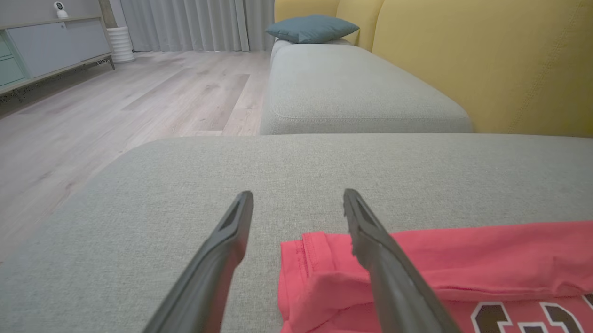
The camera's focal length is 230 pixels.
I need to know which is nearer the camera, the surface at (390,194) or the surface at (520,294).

surface at (520,294)

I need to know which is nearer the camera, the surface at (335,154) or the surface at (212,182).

surface at (212,182)

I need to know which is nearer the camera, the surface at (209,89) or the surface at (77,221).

surface at (77,221)

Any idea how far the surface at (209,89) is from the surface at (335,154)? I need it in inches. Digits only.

69.6

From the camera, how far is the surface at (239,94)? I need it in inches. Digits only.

68.5

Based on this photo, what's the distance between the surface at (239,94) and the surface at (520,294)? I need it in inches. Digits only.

71.2

